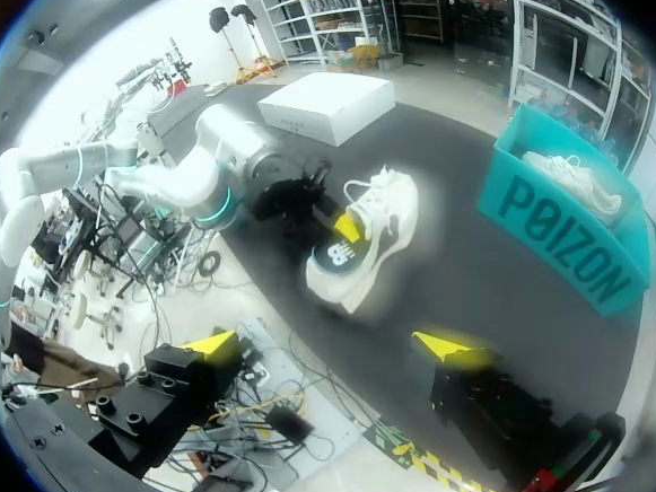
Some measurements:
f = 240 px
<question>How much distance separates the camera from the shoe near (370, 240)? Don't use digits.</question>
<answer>Thirty-three centimetres.</answer>
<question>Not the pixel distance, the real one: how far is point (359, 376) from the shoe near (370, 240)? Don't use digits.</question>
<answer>Twenty centimetres.</answer>
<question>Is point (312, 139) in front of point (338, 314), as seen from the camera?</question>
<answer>No.</answer>
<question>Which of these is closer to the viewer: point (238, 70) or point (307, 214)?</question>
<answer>Point (307, 214).</answer>
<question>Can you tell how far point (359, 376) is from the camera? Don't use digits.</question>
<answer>Thirty-two centimetres.</answer>
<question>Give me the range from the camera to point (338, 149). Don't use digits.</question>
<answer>Sixty centimetres.</answer>
